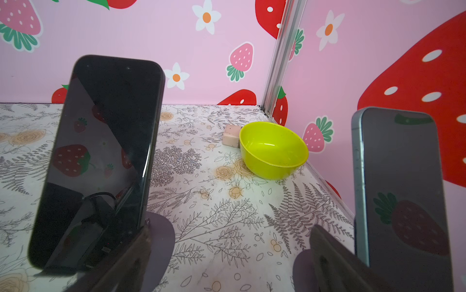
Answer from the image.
which direction in depth does the floral table cover near (243, 219) travel to get to the phone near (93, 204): farther from the camera or closer to it?
=> closer
Must the gripper travel right to line up horizontally with the floral table cover near (243, 219), which stays where it is?
=> yep
hand right of the phone?
=> yep
